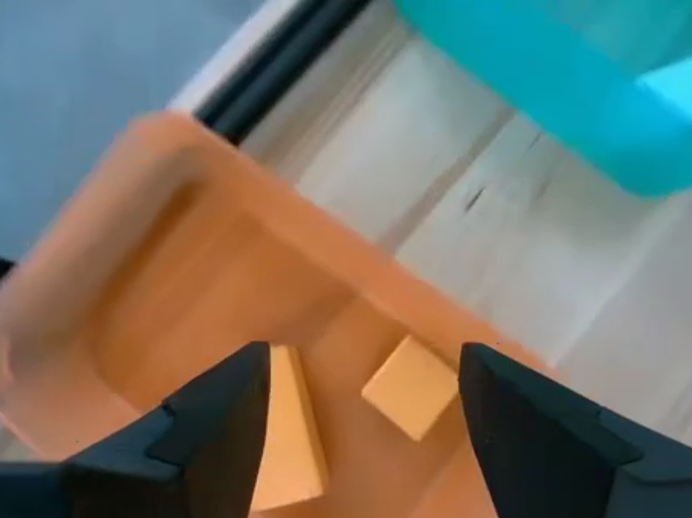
To line the gripper up with the teal bin located at (598,77), it needs to move 8.9 centimeters right.
To line the gripper up with the orange bin located at (189,262), it needs to move 7.7 centimeters left.
To line the gripper up with the orange block located at (411,389), it needs to move 2.2 centimeters right.
The gripper's remaining advance to be level with the teal bin located at (598,77) is 9.9 centimeters.
The picture puts the orange bin located at (189,262) at a depth of 24.2 centimeters.
